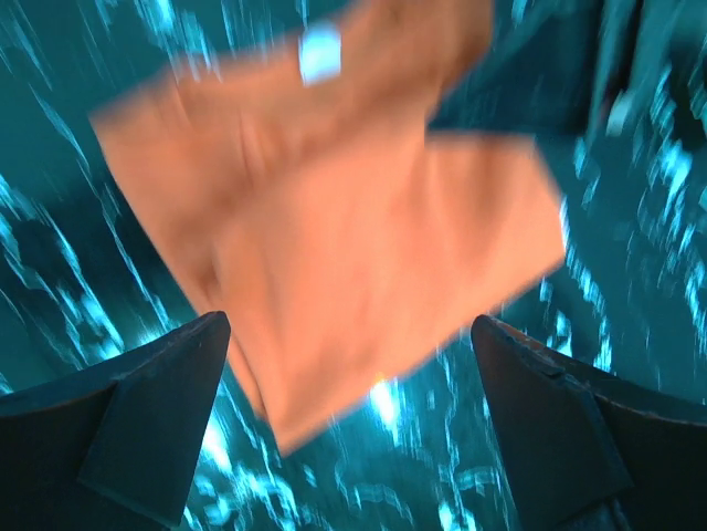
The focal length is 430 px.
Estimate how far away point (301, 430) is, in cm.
27.3
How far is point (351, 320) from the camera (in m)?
0.26
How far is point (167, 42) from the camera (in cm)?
24.4
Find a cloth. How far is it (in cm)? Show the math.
Location: (349, 240)
Edge pixels: (260, 57), (436, 347)
Size in pixels = √((436 - 260)² + (347 - 57)²) = 339 px
Physical size ≈ 21.0 cm
Depth = focal length × physical size / size in pixels = 430 × 21.0 / 339 = 26.6 cm
